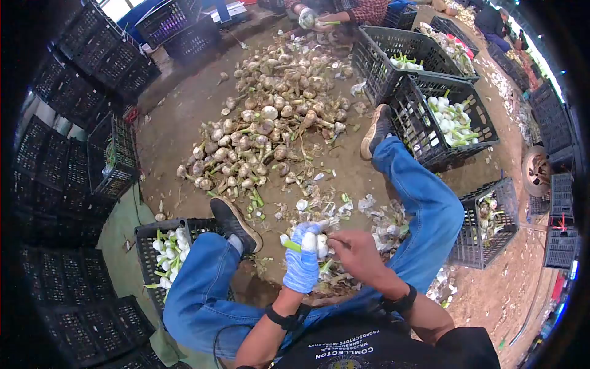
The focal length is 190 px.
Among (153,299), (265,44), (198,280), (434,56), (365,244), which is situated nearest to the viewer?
(365,244)

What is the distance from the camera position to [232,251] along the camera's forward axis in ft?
1.836

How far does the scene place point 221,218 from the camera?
0.670 m

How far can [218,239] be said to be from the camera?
559mm

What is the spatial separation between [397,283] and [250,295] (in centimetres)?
60.3

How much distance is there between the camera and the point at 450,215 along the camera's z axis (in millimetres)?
368

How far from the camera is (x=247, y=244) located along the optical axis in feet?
2.065

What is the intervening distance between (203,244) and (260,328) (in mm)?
312

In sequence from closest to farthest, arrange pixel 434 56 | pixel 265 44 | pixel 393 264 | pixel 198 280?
pixel 198 280 < pixel 393 264 < pixel 434 56 < pixel 265 44

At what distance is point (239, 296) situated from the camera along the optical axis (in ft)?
2.200

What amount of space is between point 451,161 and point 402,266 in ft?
2.292

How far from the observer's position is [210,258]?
1.543 ft

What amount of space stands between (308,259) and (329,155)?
0.511 meters

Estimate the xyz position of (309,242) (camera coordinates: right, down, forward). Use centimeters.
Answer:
(1.8, 9.0, 31.5)

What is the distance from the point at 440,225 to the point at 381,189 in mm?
339

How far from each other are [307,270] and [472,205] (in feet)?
2.123

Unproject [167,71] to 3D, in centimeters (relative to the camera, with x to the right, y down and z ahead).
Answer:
(-82.3, -73.9, 79.6)

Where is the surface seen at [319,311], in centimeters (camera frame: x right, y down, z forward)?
(5.5, 32.7, 42.6)

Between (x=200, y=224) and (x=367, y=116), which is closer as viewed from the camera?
(x=200, y=224)

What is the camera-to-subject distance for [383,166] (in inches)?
25.63

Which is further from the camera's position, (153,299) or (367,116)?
(367,116)

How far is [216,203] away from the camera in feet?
2.180

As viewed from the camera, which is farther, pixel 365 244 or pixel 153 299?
pixel 153 299
